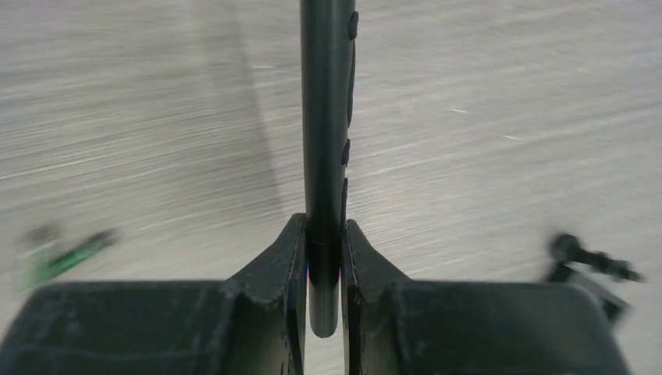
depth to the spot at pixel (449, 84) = 0.246 m.
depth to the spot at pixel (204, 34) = 0.216 m.
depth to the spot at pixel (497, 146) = 0.260 m.
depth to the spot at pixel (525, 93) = 0.256 m.
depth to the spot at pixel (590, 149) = 0.273 m.
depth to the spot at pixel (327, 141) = 0.094 m.
